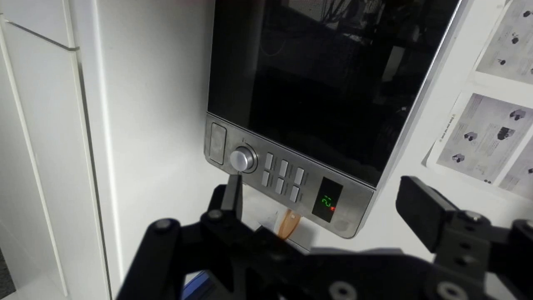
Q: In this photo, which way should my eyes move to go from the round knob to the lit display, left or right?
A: Right.
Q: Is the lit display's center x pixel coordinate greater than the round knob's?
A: Yes.
